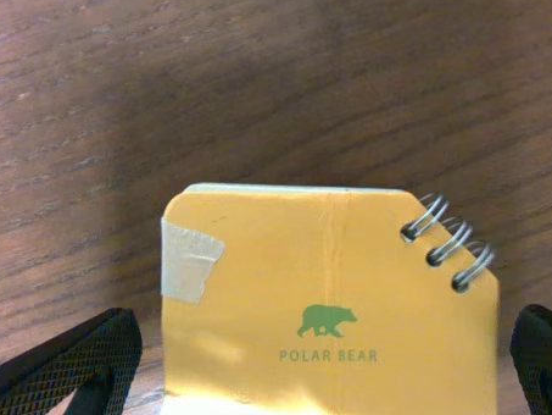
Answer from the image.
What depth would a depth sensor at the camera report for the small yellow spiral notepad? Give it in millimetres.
92

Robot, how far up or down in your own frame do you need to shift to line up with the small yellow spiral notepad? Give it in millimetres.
5 up

